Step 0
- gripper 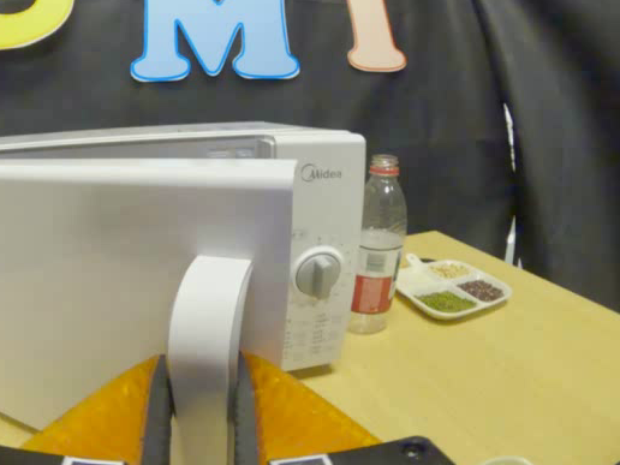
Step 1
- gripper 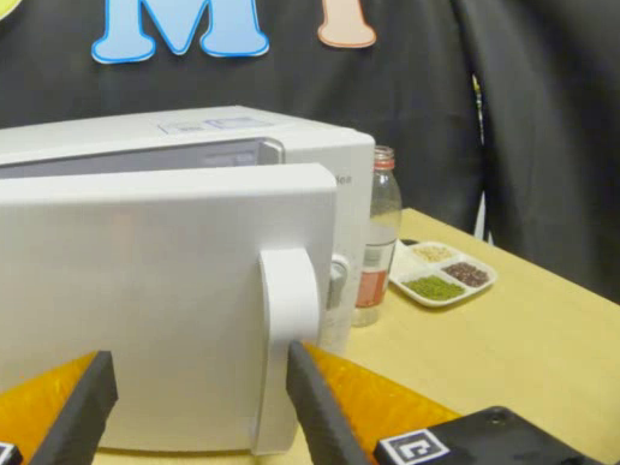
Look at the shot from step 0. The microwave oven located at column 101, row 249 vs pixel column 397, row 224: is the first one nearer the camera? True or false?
true

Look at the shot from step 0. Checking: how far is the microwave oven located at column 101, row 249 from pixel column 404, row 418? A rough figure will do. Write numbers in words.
thirteen inches

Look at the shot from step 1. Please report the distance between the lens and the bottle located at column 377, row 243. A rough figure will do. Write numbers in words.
seventeen inches

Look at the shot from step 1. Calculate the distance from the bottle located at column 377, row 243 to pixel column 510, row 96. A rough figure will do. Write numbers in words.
thirty-three inches

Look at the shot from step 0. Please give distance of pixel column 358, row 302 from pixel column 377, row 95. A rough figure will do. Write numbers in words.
twenty-five inches

